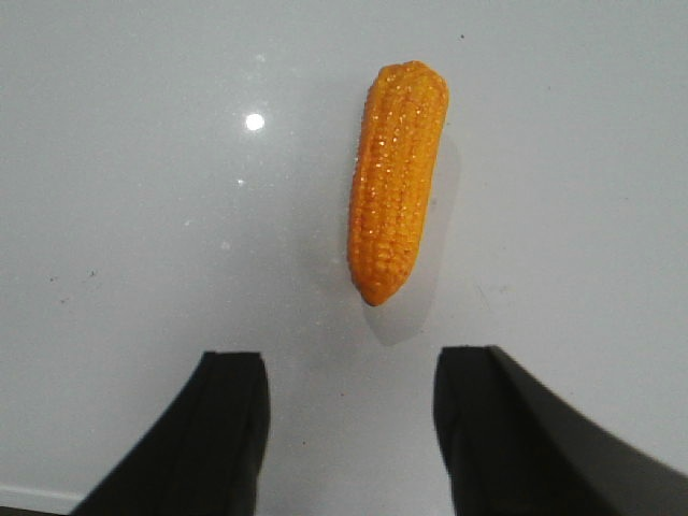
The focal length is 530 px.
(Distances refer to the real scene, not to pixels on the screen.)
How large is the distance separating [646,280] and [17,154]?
37.8 cm

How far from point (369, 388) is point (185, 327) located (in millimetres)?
107

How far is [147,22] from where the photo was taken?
1.183 feet

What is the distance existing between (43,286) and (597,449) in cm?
30.9

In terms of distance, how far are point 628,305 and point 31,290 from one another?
13.07 inches

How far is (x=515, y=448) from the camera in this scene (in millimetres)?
83

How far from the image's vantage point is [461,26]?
0.348 metres

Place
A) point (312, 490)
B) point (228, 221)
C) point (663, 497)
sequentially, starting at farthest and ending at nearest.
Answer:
1. point (228, 221)
2. point (312, 490)
3. point (663, 497)

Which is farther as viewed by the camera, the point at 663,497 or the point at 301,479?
the point at 301,479

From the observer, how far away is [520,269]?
0.296 metres

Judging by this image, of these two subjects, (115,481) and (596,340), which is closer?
(115,481)

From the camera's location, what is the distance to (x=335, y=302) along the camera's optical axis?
0.295 metres

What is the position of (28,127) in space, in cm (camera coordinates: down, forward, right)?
(-7.5, 33.8, -19.7)

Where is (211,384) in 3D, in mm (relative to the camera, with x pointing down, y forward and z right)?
(25, 96, -23)

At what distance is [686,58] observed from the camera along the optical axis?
333 mm

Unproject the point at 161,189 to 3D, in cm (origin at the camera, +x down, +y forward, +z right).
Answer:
(-3.4, 32.1, -10.8)

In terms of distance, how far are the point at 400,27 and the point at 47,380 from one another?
0.983 ft

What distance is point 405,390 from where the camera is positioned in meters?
0.279

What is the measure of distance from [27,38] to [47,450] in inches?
10.49

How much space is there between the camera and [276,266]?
0.996ft

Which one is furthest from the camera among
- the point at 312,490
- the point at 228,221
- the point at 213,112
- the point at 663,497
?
the point at 213,112

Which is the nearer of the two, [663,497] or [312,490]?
[663,497]

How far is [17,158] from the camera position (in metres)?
0.331
